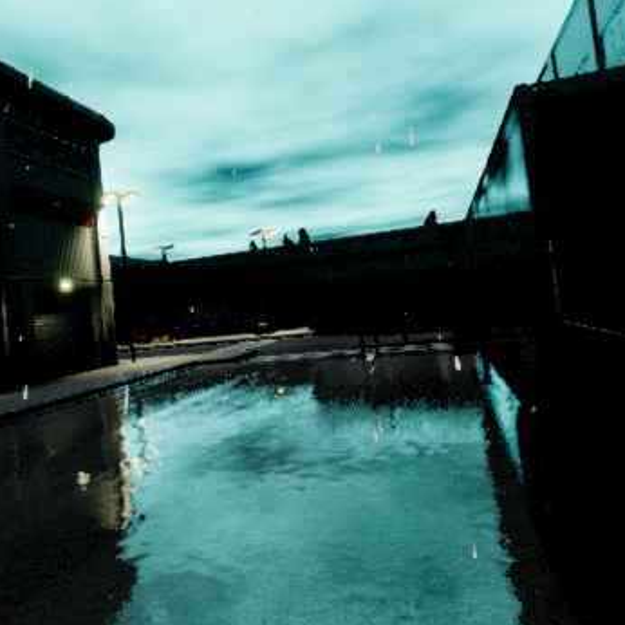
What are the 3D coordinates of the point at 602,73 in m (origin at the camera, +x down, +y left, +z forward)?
(-1.78, -2.09, 4.62)

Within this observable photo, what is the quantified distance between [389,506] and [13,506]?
542 cm

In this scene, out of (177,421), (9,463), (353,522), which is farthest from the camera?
(177,421)

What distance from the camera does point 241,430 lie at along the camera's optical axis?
12578 mm

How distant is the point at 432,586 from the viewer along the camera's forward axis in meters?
5.41

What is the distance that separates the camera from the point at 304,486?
8410 millimetres

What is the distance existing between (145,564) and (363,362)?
63.0ft

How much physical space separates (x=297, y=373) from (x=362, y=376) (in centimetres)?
353

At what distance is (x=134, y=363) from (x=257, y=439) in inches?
876

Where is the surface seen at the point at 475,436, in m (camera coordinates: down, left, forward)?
(2.14, -2.71, 10.78)

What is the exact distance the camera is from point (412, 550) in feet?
20.2

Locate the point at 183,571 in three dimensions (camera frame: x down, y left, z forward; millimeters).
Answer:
(2620, 1342, 5823)

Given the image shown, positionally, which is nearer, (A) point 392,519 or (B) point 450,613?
(B) point 450,613

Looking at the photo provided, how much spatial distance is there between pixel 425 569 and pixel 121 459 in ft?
22.2

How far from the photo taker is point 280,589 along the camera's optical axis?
5.40 m

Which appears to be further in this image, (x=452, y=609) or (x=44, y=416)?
(x=44, y=416)

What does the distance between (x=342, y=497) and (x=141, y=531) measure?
2620 millimetres

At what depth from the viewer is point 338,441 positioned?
36.1ft

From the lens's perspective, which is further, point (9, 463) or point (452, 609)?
point (9, 463)

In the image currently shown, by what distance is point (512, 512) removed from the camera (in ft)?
23.3

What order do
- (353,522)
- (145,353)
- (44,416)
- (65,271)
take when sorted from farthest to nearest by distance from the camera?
(145,353), (65,271), (44,416), (353,522)

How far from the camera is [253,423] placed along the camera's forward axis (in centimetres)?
1329

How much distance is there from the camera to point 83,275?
1170 inches
